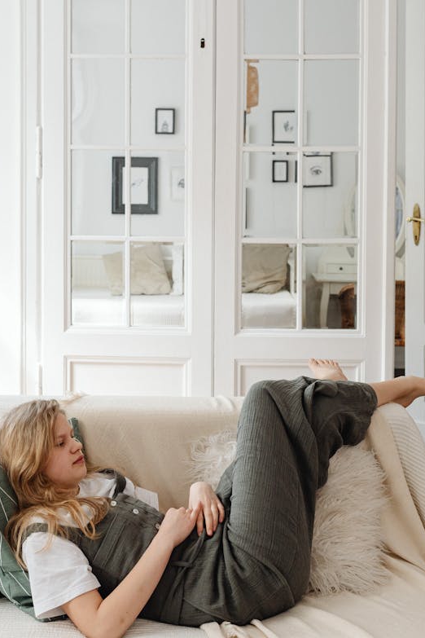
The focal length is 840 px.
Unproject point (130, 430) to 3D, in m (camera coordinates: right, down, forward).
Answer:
(-0.20, 0.28, 2.10)

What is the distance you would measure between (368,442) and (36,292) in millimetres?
1931

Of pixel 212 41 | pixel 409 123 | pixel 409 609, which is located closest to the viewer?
pixel 409 609

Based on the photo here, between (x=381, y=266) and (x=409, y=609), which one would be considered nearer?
(x=409, y=609)

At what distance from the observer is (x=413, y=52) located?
423 centimetres

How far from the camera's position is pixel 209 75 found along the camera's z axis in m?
3.44

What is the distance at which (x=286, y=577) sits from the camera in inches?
66.2

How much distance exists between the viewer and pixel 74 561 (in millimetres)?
1643

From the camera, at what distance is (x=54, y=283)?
11.6 ft

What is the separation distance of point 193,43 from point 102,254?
95 centimetres

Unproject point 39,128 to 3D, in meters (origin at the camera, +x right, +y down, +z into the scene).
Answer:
(-0.72, -0.80, 3.48)

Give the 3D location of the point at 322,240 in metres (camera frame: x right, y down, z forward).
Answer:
(0.46, -0.33, 3.53)

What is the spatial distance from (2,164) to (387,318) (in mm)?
1757

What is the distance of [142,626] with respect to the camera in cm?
167

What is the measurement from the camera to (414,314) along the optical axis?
4339mm

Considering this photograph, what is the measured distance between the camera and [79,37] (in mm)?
3456

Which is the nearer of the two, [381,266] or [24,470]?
[24,470]

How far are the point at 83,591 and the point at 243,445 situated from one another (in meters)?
0.44

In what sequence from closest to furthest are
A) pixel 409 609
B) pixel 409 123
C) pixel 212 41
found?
pixel 409 609, pixel 212 41, pixel 409 123

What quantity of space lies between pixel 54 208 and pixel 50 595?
217 centimetres

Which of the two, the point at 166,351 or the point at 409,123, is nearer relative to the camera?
the point at 166,351

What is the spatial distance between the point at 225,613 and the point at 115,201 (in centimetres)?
219

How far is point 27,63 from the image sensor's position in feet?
11.4
